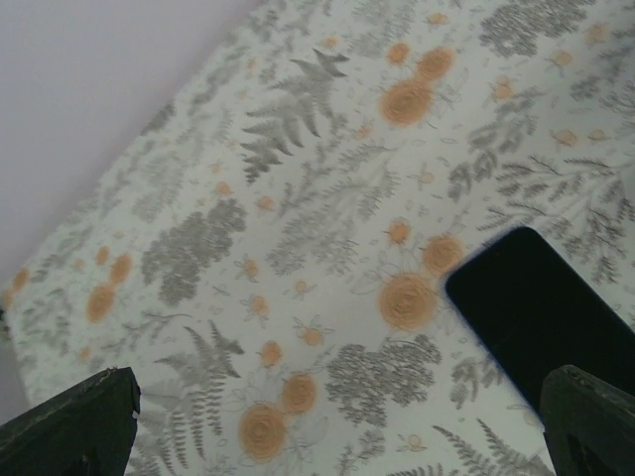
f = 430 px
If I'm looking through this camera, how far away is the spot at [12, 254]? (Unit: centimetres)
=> The range from the camera to the spot at [12, 254] is 53.6 cm.
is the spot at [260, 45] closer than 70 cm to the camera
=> Yes.
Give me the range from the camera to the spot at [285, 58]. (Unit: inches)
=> Relative to the camera, the spot at [285, 58] sits at a depth of 17.9 in.
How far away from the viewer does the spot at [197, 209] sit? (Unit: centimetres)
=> Relative to the camera, the spot at [197, 209] sits at a depth of 43.4 cm.
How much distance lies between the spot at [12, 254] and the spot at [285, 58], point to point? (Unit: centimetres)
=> Taking depth into account, the spot at [12, 254] and the spot at [285, 58] are 41.0 cm apart.
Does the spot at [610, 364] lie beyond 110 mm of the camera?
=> Yes.
